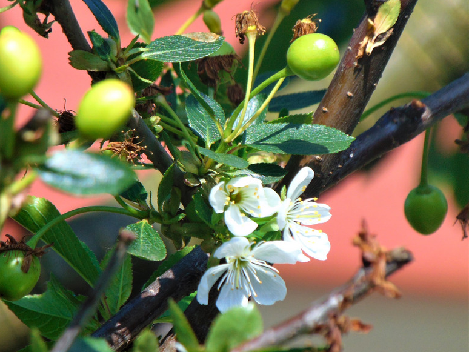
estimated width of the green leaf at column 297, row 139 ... 8mm.
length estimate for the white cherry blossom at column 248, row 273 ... 30mm.
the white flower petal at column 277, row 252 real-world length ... 12mm.
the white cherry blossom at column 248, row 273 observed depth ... 220mm.
